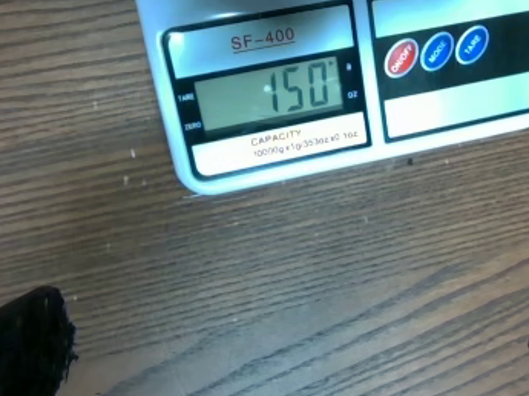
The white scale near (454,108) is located 0.125 metres from the end effector's fingertips.
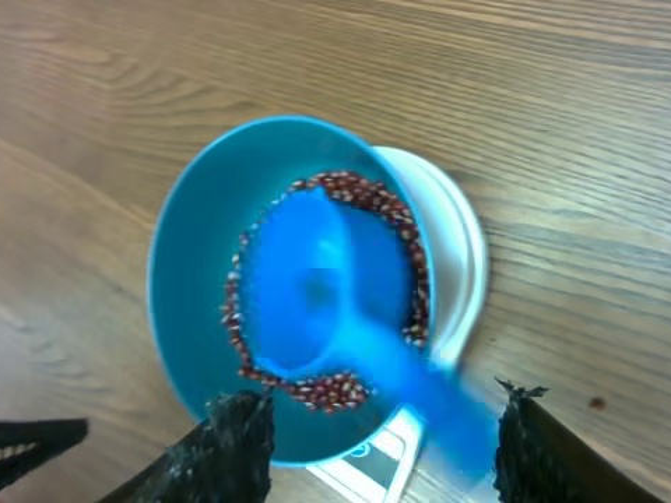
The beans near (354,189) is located 0.176 metres from the end effector's fingertips.
